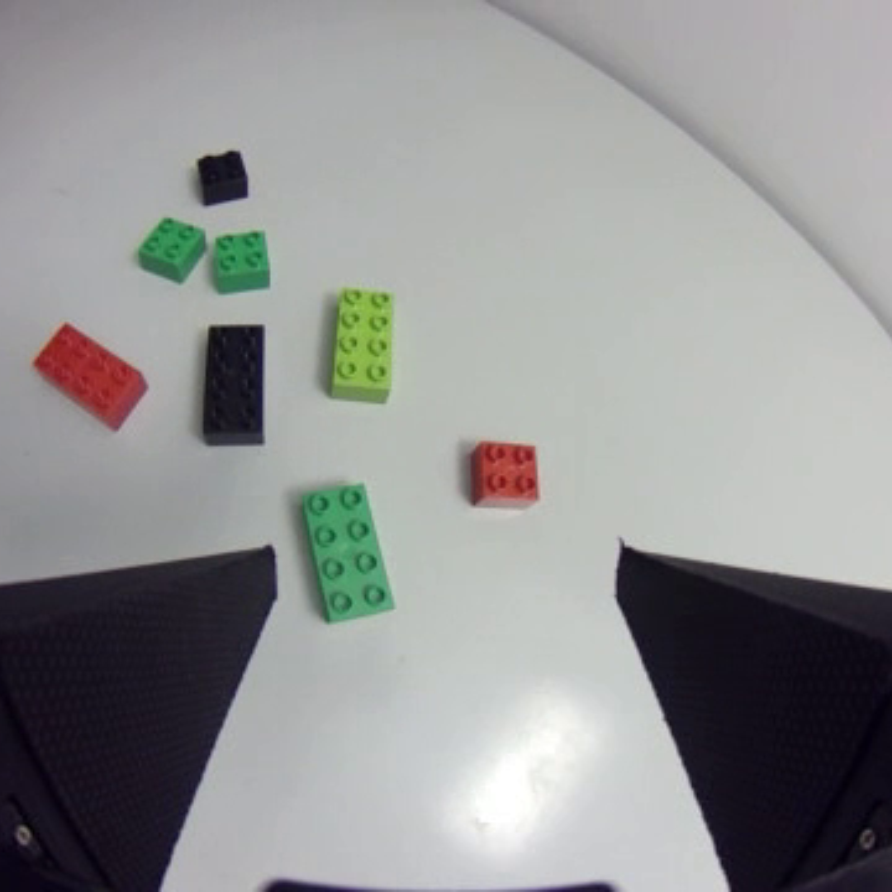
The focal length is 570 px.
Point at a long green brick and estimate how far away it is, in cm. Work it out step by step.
Location: (345, 546)
Endpoints: (331, 486), (360, 617)
Size in pixels = sqrt((360 - 331)^2 + (617 - 486)^2) = 134 px
True size ≈ 6.4 cm
Distance from the camera = focal length * true size / size in pixels = 570 * 6.4 / 134 = 27.2 cm
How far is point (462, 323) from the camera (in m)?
0.350
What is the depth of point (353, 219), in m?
0.363
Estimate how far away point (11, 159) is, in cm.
31.0
